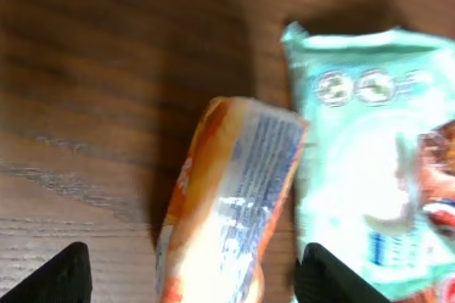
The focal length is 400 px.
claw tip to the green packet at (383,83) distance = 3.9 inches
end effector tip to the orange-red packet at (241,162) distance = 1.3 inches
